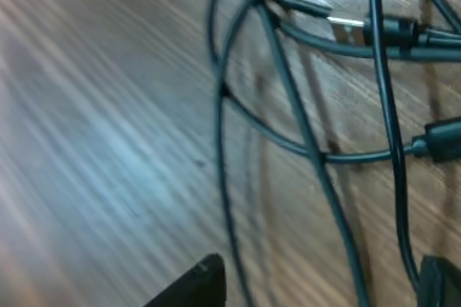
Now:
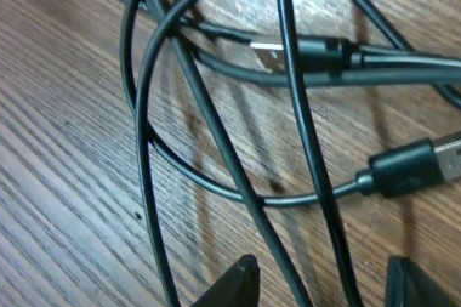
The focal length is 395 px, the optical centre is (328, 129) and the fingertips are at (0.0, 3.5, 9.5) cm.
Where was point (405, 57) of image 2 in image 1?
out of view
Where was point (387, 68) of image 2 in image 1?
[450, 48]
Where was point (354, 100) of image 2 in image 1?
[413, 75]
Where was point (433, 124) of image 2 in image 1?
out of view
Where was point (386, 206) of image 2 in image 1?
[432, 171]
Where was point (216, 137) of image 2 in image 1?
[291, 98]
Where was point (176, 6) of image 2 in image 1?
out of view
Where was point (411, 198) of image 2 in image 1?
[455, 165]
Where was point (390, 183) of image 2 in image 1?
[441, 149]
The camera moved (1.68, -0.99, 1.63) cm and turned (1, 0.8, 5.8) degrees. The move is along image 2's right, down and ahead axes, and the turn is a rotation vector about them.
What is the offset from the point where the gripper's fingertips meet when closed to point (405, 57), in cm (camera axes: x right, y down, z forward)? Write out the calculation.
Same point in image 1: out of view, so can't triangulate
Depth by eye ≈ 10.6 cm
Right of the camera = (x − centre x) × depth ÷ focal length = (405 − 328) × 10.6 ÷ 395 = 2.1 cm
Down from the camera = (y − centre y) × depth ÷ focal length = (57 − 129) × 10.6 ÷ 395 = -1.9 cm
Offset = (right, down, depth) − fingertips = (2.1, -1.9, 10.6) − (0.0, 3.5, 9.5) = (2.1, -5.4, 1.1) cm
Is that point where the fingertips would close? no
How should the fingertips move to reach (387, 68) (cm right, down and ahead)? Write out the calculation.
Same point in image 1: (450, 48)
Lens distortion: small
With the camera's turn undone = (450, 48) rotated by (-1, -0.8, -5.8) degrees = (435, 44)
Shift in x = 435 − 387 = 48 px
Pixels from centre = 435 − 328 = 107 px
Depth = (focal length × move right − pixels from centre × move ahead) ÷ shift = (395 × 1.68 − 107 × 1.63) ÷ 48 = (663.6 − 174.41) ÷ 48 = 489.19 ÷ 48 = 10.2 cm
Right of the camera = (x − centre x) × depth ÷ focal length = (387 − 328) × 10.2 ÷ 395 = 1.5 cm
Down from the camera = (y − centre y) × depth ÷ focal length = (68 − 129) × 10.2 ÷ 395 = -1.6 cm
Offset = (right, down, depth) − fingertips = (1.5, -1.6, 10.2) − (0.0, 3.5, 9.5) = (1.5, -5.1, 0.7) cm
Is that point where the fingertips would close? no
